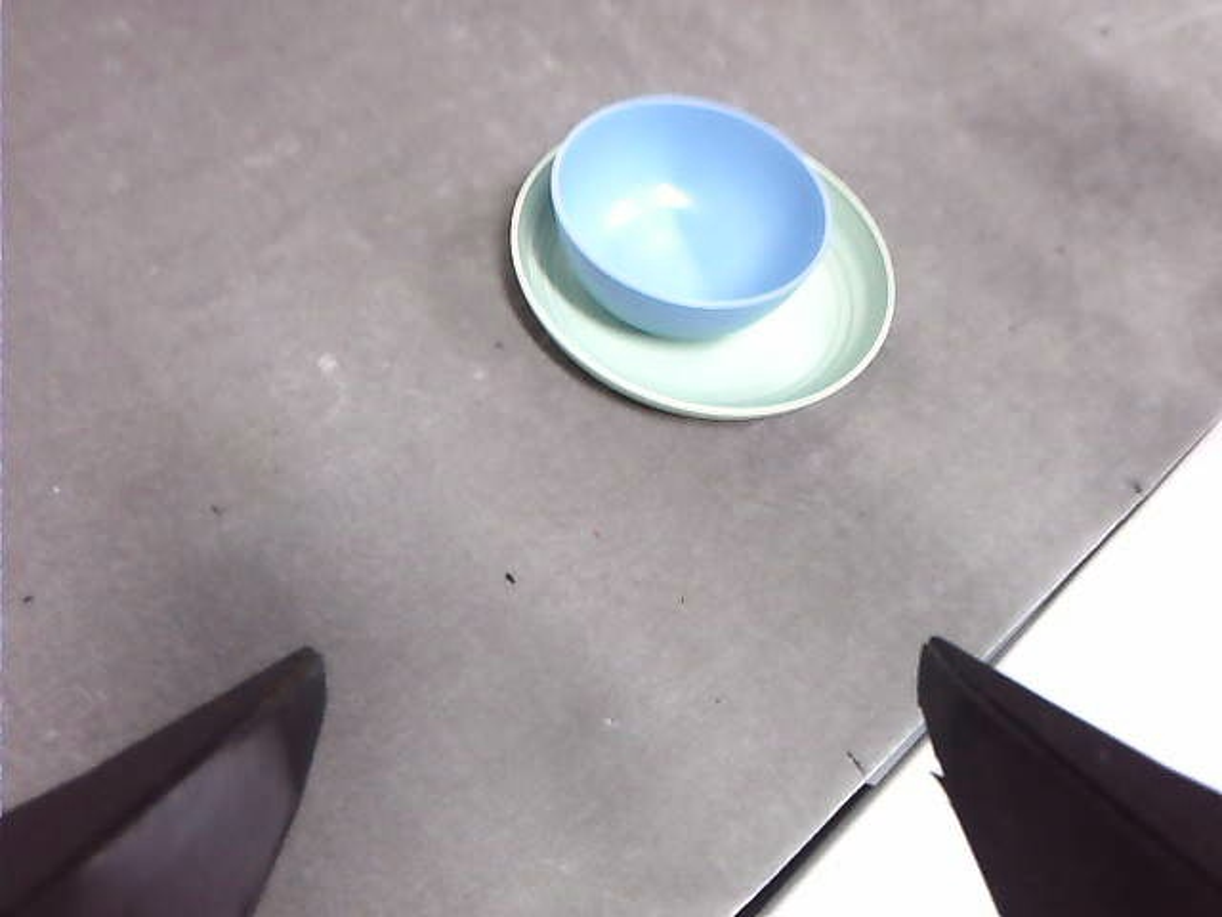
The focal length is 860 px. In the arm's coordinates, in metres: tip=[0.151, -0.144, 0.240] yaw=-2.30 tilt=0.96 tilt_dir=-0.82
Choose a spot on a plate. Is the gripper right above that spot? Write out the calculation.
Plate: pixel (812, 335)
Going straight down, the gripper lands at: (551, 895)
Error right in the picture ≈ 0.127 m
Error up in the picture ≈ 0.268 m
Picture right, in the arm's axes = (cos(yaw), sin(yaw)) = (cos(-2.30), sin(-2.30)) = (-0.666, -0.746)
Picture up, in the arm's axes = (-sin(yaw), cos(yaw)) = (0.746, -0.666)
Move = error right × picture right + error up × picture up = 0.127 × (-0.666, -0.746) + 0.268 × (0.746, -0.666) = (0.115, -0.273) m
Goal = tip + move = (0.151, -0.144) + (0.115, -0.273) = (0.266, -0.417) m
Distance to move = √(0.115² + (-0.273)²) = 0.296 m
Lined up (within 0.02 m)? 0.296 ≥ 0.02, so no
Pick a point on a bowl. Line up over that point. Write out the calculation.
Bowl: pixel (688, 213)
Going straight down, the gripper lands at: (551, 895)
Error right in the picture ≈ 0.059 m
Error up in the picture ≈ 0.329 m
Picture right, in the arm's axes = (cos(yaw), sin(yaw)) = (cos(-2.30), sin(-2.30)) = (-0.666, -0.746)
Picture up, in the arm's axes = (-sin(yaw), cos(yaw)) = (0.746, -0.666)
Move = error right × picture right + error up × picture up = 0.059 × (-0.666, -0.746) + 0.329 × (0.746, -0.666) = (0.206, -0.263) m
Goal = tip + move = (0.151, -0.144) + (0.206, -0.263) = (0.357, -0.407) m
Distance to move = √(0.206² + (-0.263)²) = 0.334 m
Already lined up (within 0.02 m)? 0.334 ≥ 0.02, so no
